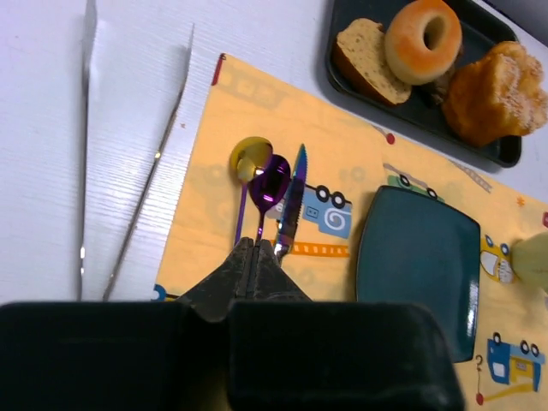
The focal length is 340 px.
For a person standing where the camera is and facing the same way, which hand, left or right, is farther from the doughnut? left
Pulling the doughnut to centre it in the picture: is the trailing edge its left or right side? right
